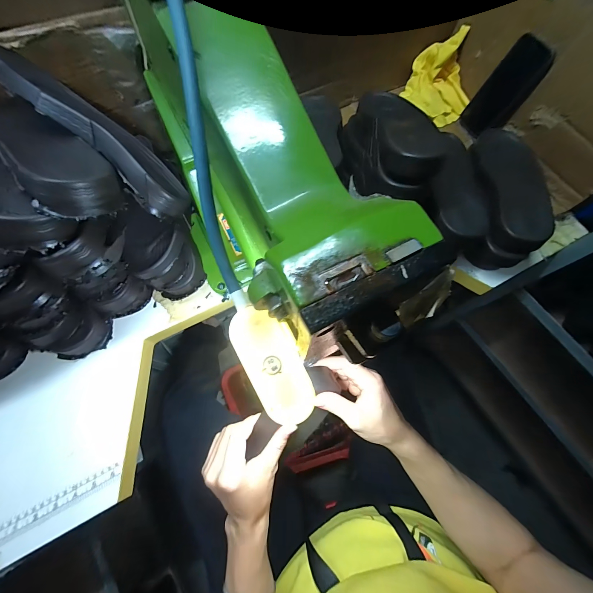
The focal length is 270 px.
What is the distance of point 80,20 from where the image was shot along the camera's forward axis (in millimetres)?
376

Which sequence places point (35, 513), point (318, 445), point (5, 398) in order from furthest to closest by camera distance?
point (318, 445)
point (5, 398)
point (35, 513)

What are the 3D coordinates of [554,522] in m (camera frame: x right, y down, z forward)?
(0.835, 0.731, 0.872)

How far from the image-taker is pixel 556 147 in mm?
533

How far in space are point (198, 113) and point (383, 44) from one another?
26.89 inches

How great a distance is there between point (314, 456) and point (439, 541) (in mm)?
520

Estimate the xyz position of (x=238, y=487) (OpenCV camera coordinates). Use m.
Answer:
(-0.059, 0.196, 0.277)

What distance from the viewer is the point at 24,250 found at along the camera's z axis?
11.21 inches

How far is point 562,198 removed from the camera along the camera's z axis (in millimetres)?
538

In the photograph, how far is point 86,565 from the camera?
1.977 ft

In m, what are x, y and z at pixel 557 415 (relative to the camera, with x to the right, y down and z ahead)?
(0.711, 0.325, 0.734)

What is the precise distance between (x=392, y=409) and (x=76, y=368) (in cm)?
48.4

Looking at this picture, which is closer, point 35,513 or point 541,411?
point 35,513

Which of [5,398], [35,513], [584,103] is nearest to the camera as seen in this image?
[35,513]

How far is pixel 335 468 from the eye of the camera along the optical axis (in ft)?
2.637

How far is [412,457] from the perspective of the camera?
309 millimetres

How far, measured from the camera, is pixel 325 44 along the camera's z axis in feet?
1.762

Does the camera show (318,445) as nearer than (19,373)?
No

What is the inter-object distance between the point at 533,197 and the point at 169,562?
4.106ft

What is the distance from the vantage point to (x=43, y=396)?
42.4 cm

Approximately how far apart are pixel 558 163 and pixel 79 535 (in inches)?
50.97

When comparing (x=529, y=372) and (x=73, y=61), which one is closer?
(x=73, y=61)

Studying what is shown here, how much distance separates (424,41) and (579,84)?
1.063 ft
